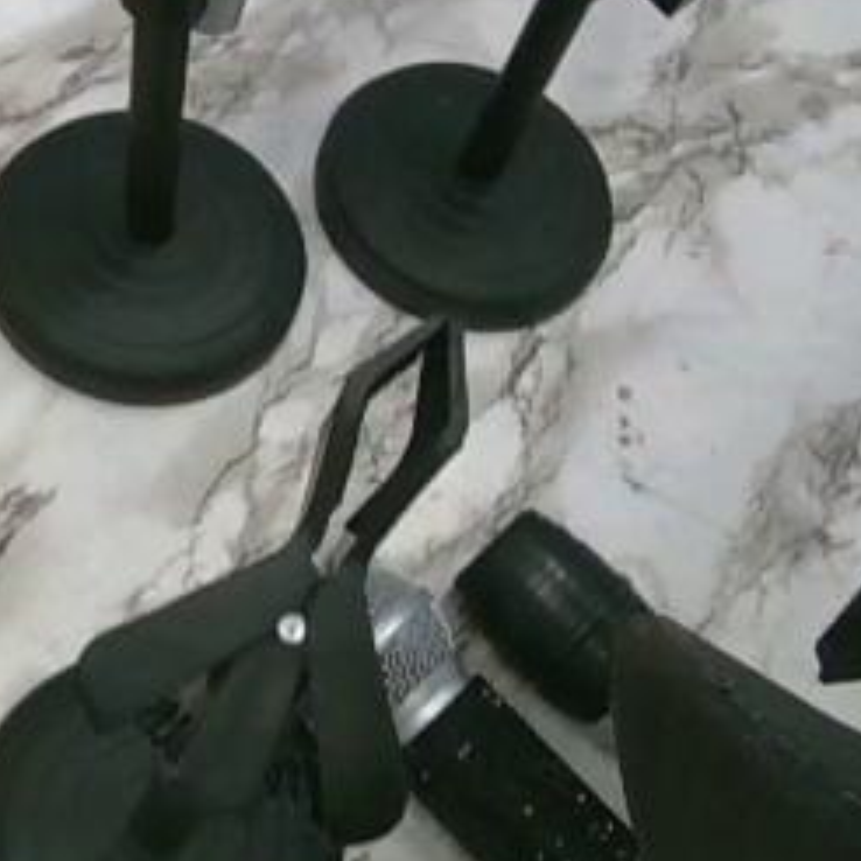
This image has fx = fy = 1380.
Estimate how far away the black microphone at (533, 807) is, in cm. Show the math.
Actual span ≈ 3.7 cm
Opposite edges: (473, 859), (571, 775)
Span in the image = √((571 - 473)² + (859 - 775)²) = 129 px
Depth = focal length × actual span / span in the image = 1380 × 3.7 / 129 = 39.6 cm
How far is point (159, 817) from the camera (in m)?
0.381
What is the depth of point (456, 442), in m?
0.221
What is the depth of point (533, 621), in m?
0.412
